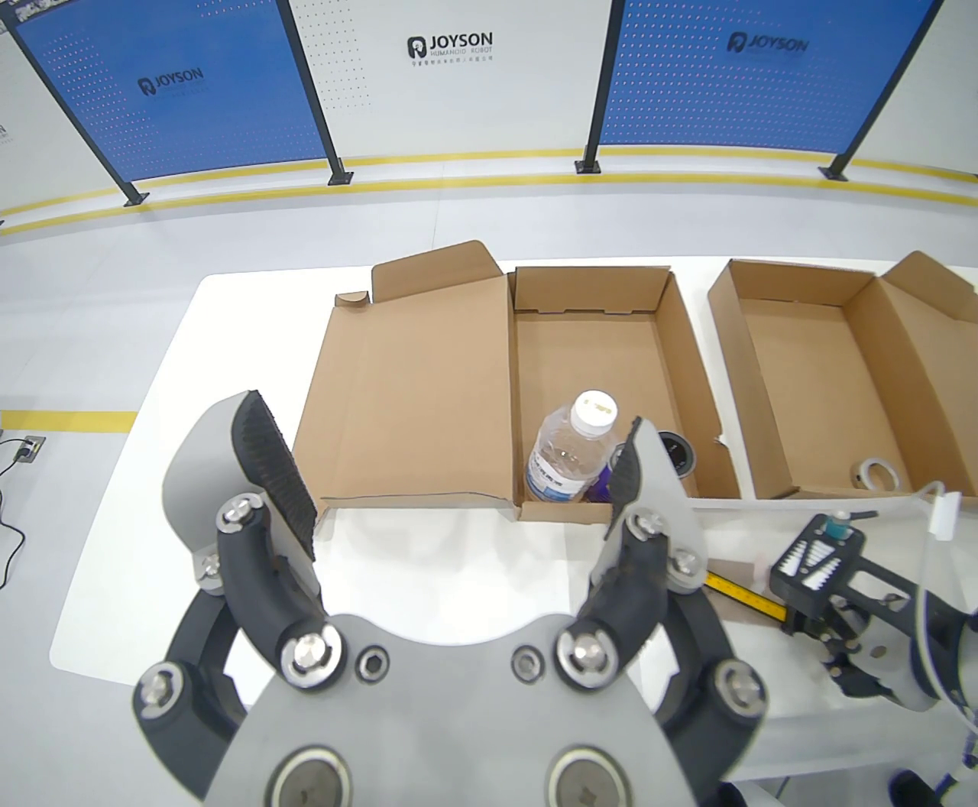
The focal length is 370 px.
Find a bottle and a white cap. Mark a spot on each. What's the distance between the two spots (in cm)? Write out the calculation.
Bottle: at (575, 441), depth ≈ 28.5 cm
White cap: at (596, 410), depth ≈ 26.2 cm
Difference across the image ≈ 2.5 cm
Depth difference = 28.5 − 26.2 = 2.3 cm
Straight-line distance = √(difference across the image² + depth difference²) = √(2.5² + 2.3²) = 3.4 cm
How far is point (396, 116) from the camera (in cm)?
195.8
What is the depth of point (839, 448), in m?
0.42
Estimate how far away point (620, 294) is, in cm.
50.2
